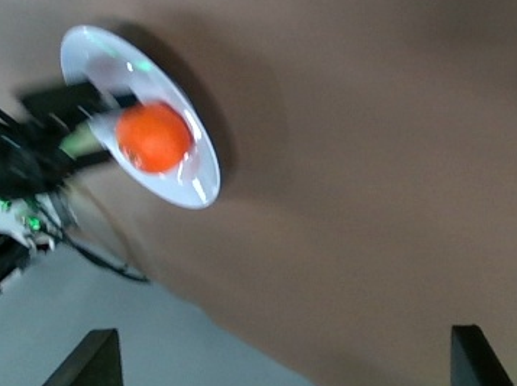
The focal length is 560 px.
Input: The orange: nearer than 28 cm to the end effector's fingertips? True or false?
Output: false
